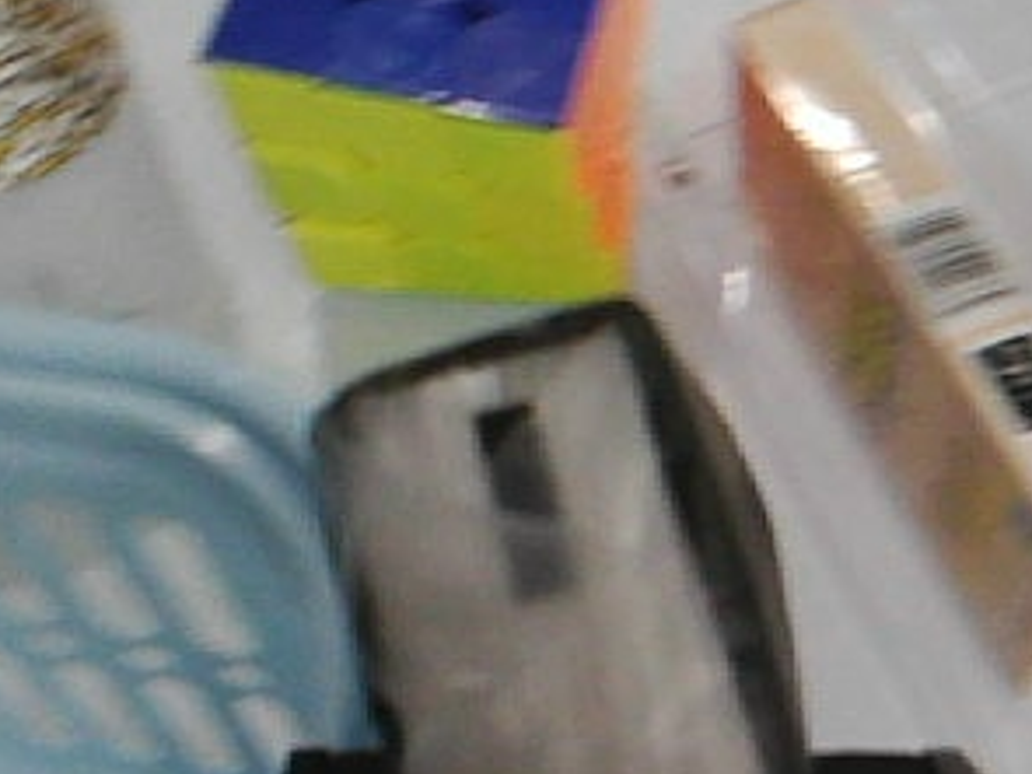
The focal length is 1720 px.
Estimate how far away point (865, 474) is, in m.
0.443
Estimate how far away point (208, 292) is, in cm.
47.7
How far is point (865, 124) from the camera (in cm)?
38.6
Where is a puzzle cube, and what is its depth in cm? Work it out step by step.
Location: (432, 29)
Edges: (216, 35), (634, 68)
Apparent span = √((634 - 216)² + (68 - 35)²) = 419 px
Actual span ≈ 10.1 cm
Depth = focal length · actual span / apparent span = 1720 · 10.1 / 419 = 41.5 cm
